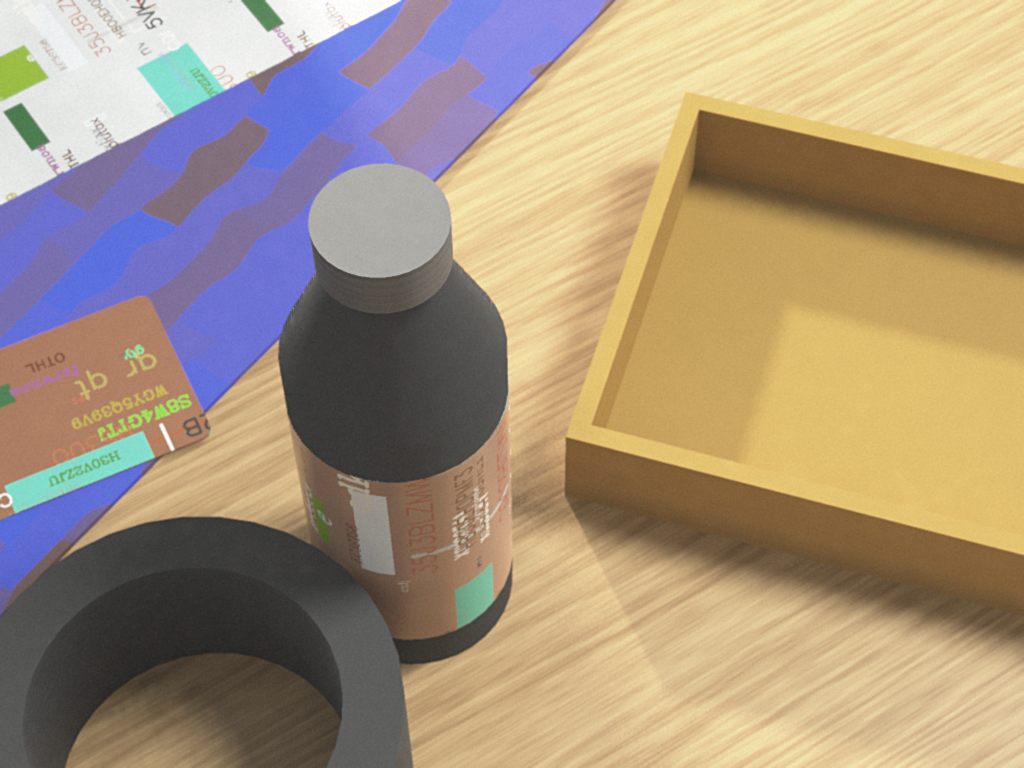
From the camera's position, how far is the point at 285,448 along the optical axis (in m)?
0.614

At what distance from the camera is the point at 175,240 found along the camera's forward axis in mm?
652

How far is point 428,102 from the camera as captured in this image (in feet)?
2.230

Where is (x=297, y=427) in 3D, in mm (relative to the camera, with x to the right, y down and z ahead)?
(-49, 10, 501)

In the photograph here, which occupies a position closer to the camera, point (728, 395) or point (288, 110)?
point (728, 395)

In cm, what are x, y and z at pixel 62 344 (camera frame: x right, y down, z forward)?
(-13.0, -1.1, 63.1)

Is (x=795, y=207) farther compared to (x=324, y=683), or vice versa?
(x=795, y=207)

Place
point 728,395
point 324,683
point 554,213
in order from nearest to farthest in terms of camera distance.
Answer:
point 324,683 → point 728,395 → point 554,213

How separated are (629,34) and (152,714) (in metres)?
0.269

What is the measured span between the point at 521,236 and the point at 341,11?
0.347 feet

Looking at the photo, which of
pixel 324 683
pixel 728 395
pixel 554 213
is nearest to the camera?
pixel 324 683

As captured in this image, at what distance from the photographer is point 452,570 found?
0.539 meters

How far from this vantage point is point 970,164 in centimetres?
62.7

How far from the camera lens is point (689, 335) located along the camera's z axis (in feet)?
2.067

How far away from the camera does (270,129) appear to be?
675mm

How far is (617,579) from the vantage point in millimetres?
590

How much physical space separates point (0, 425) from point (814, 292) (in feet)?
0.777

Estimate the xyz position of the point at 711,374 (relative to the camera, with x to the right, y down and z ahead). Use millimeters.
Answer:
(57, -3, 622)

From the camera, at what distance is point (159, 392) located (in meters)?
0.621

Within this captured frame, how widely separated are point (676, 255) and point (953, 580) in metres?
0.131

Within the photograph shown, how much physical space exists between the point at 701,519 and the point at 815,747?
70 millimetres

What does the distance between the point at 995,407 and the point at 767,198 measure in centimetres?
9.6

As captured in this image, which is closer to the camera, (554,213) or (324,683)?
(324,683)
